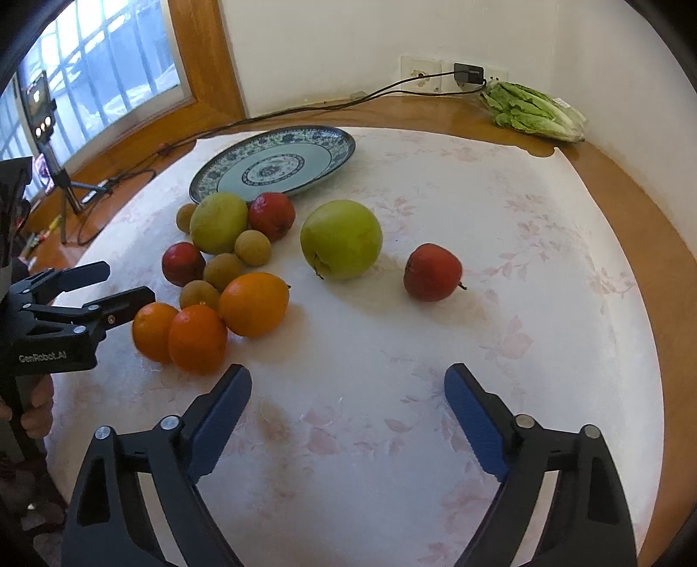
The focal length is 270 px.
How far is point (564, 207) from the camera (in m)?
0.186
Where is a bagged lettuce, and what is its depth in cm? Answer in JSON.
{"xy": [519, 107], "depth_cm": 31.0}
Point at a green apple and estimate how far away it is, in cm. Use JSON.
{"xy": [342, 233], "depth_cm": 13.4}
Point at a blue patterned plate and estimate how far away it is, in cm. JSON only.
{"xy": [284, 160], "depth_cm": 26.0}
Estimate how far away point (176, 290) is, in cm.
16.9
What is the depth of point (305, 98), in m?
0.443
